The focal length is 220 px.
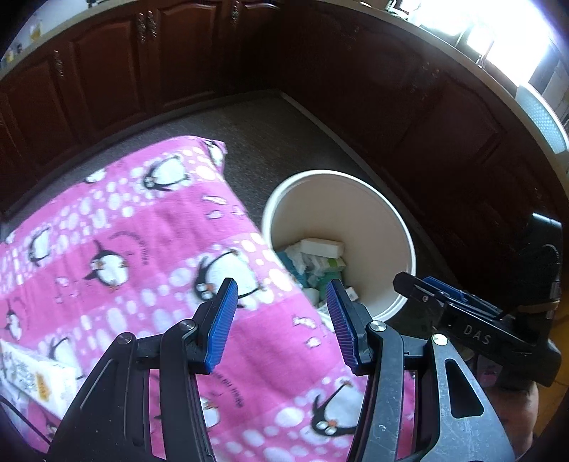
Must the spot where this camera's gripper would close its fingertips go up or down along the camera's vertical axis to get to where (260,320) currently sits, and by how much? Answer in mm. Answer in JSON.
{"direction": "down", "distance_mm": 33}

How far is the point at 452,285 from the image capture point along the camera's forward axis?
33.12 inches

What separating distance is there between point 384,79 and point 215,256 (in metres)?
0.984

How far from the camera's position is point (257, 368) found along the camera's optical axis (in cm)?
14.2

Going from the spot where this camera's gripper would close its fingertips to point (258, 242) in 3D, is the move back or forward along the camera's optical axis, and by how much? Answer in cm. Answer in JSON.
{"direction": "forward", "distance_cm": 7.3}

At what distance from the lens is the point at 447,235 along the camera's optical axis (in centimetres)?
80.2

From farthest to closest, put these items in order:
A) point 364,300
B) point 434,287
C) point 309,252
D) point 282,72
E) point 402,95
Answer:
point 282,72
point 402,95
point 309,252
point 364,300
point 434,287

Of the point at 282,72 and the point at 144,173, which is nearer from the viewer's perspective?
the point at 144,173

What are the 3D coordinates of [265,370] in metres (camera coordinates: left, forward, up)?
(0.012, 0.141, -0.103)

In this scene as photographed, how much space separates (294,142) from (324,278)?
2.736 feet

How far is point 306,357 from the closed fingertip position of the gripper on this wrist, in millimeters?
66

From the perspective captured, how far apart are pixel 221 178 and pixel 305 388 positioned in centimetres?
22.4

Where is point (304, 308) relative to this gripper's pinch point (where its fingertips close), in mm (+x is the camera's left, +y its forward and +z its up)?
(-20, 50, -31)

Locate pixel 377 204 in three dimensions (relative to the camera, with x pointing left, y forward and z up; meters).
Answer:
(-0.185, 0.395, 0.055)

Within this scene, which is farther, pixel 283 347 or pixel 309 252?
pixel 309 252

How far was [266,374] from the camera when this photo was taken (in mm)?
140

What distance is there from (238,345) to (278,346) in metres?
0.030

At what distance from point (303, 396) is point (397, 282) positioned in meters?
0.123

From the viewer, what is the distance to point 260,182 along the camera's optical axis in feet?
3.056

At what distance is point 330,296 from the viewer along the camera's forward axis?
10.9cm

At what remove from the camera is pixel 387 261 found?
1.307 ft

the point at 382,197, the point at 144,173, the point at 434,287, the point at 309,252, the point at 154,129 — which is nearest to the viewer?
the point at 434,287

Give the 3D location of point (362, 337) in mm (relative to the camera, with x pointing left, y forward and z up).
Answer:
(-29, 69, -38)

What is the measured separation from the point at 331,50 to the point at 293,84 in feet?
1.253

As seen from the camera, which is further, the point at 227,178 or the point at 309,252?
the point at 227,178

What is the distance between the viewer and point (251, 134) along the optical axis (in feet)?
3.545

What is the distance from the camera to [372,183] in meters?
1.048
